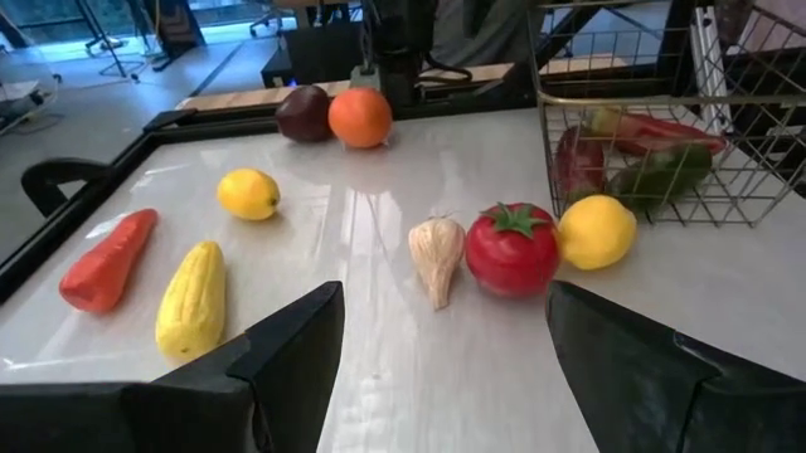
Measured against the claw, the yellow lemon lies right.
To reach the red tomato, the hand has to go right.
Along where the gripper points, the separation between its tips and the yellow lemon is 18 cm.
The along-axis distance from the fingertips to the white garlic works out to 19 cm.
